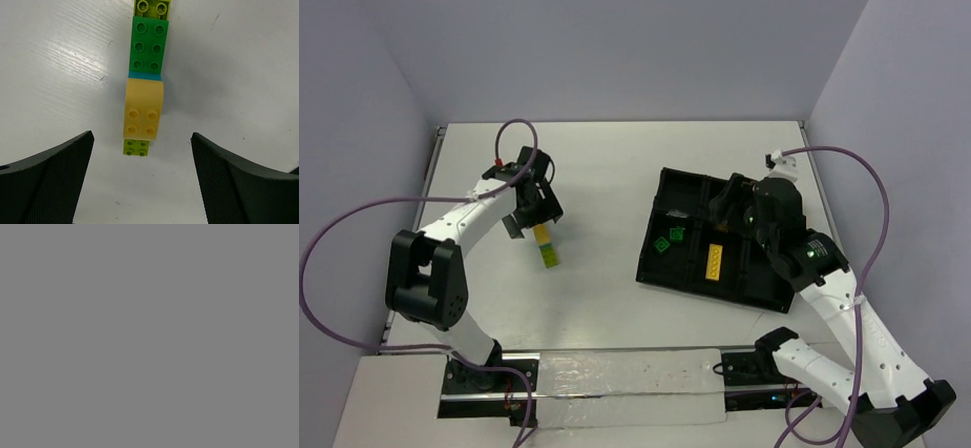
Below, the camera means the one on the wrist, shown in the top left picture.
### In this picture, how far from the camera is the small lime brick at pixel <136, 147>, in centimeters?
22.3 centimeters

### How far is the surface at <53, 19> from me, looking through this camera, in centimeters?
17.9 centimeters

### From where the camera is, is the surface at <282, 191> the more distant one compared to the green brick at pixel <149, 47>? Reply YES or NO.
NO

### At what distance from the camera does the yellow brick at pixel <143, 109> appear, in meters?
0.155 meters

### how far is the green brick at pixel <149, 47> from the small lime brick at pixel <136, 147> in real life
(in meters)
0.118 meters

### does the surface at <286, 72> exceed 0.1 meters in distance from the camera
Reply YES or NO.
YES

